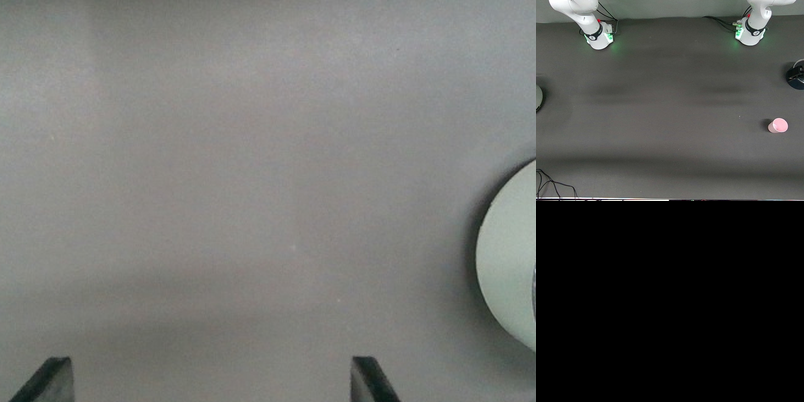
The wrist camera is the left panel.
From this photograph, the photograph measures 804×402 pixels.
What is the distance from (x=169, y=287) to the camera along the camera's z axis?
56.2cm

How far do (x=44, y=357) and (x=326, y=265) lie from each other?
368 mm

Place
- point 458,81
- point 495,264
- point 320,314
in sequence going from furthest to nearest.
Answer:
point 320,314 > point 458,81 > point 495,264

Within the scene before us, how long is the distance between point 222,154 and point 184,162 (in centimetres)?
4.5

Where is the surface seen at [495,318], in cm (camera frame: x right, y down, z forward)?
(27.3, 14.2, 58.6)

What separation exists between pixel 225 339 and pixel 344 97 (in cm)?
31.9

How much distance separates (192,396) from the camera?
1.920ft

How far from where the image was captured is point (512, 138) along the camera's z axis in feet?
1.815

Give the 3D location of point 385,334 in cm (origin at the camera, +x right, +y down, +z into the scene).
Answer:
(14.2, 16.2, 58.3)

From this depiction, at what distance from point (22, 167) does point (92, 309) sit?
0.190 m

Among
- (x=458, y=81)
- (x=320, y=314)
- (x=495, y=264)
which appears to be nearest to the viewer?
(x=495, y=264)

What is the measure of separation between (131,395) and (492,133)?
1.754ft

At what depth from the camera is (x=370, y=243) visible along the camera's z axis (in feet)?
1.853

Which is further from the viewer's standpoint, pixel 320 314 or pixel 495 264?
pixel 320 314

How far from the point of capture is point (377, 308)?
1.896 ft

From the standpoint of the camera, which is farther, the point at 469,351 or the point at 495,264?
the point at 469,351

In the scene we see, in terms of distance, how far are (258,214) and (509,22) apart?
346 mm

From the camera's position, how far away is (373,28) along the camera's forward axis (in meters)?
0.528

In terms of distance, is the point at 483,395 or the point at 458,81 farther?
the point at 483,395

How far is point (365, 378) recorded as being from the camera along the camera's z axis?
13.5cm

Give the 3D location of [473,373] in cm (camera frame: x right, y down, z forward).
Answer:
(25.2, 21.3, 59.6)

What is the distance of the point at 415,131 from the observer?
21.54 inches

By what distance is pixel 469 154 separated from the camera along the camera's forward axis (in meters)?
0.554
